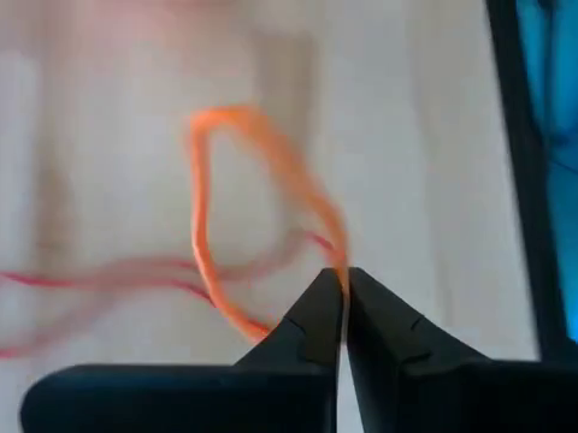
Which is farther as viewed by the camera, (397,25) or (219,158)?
(397,25)

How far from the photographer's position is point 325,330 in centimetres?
6.9

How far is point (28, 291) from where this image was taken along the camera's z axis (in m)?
0.154

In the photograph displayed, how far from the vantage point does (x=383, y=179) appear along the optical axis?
186 millimetres

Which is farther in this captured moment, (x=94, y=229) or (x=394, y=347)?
(x=94, y=229)

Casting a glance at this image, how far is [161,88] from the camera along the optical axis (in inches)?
6.90

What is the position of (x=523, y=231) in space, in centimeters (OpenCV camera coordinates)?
(12.2, 0.8, 19.5)

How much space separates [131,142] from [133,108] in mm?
15

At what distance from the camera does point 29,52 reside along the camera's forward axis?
0.168 meters

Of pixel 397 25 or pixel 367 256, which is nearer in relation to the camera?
pixel 367 256

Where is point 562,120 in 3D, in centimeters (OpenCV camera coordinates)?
(15.3, -5.3, 20.9)

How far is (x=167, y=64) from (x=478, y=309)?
0.185 metres

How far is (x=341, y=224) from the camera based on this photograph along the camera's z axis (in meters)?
0.179

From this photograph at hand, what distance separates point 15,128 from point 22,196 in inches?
1.13

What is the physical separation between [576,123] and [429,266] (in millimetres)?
124

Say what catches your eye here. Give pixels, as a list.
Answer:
- orange band (264,181)

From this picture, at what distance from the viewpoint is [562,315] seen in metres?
0.192

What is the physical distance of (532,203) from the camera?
19.9 cm
